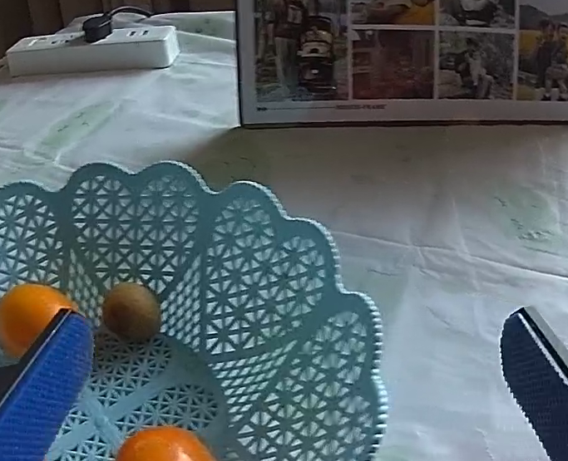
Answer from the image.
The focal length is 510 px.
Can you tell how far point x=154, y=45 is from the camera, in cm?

45.2 centimeters

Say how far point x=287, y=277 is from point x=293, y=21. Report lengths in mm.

211 millimeters

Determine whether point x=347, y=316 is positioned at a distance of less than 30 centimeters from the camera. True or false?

true

